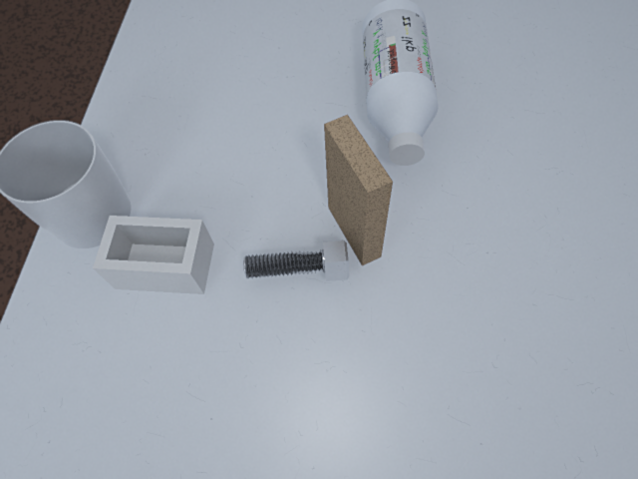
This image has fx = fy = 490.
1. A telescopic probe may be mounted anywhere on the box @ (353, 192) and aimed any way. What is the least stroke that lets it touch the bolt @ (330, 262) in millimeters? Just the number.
5
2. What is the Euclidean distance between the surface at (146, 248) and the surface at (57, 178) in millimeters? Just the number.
108
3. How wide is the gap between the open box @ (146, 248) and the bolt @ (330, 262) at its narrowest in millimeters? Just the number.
33
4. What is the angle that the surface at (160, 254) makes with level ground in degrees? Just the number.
0
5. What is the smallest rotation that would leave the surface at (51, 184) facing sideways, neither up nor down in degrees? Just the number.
4
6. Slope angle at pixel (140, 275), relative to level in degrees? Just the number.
89
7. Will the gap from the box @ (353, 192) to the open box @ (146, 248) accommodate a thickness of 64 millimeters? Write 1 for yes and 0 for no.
1
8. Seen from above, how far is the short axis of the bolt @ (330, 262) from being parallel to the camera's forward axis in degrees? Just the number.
4
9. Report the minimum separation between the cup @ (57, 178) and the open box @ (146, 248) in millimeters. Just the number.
10
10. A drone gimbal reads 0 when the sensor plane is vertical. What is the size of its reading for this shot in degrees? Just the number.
62
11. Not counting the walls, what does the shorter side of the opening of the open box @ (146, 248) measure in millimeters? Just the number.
31
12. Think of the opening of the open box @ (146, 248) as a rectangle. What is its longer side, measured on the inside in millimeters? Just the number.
60
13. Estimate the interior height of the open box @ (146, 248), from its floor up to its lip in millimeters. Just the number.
34
